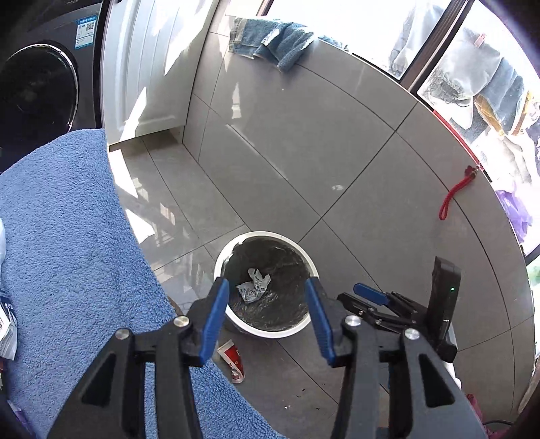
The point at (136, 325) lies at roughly 5 in from the camera.
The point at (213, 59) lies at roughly 22 in from the camera.
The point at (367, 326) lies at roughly 3 in from the camera.
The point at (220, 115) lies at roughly 27 in from the camera.
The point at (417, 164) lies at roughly 12 in from the camera.
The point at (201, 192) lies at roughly 33 in from the camera.
